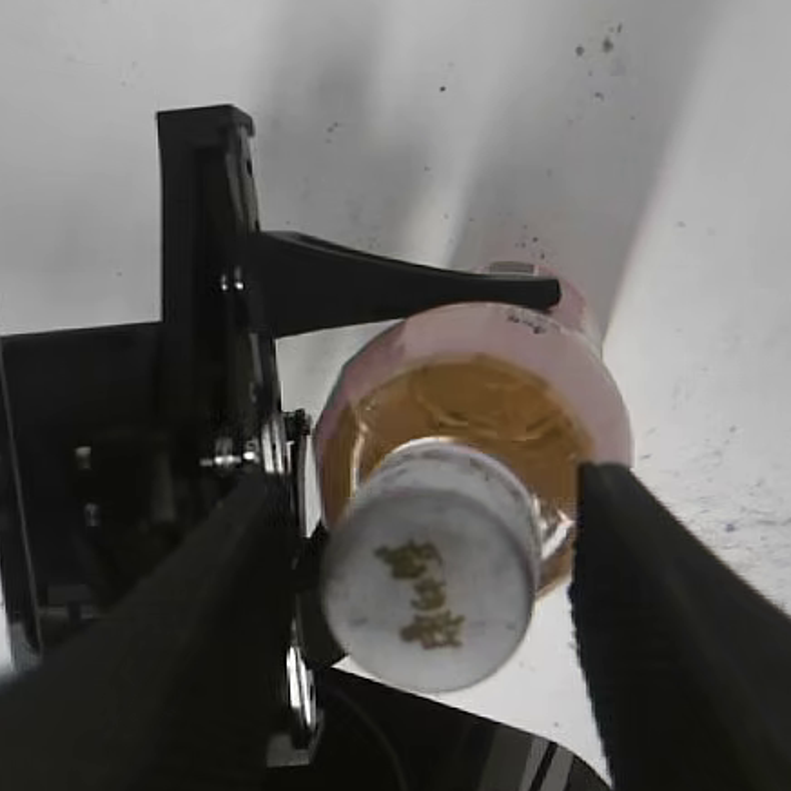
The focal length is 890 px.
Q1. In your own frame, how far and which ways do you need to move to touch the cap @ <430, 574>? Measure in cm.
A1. 0.1 centimeters to the left; 0.2 centimeters down; 0.6 centimeters back

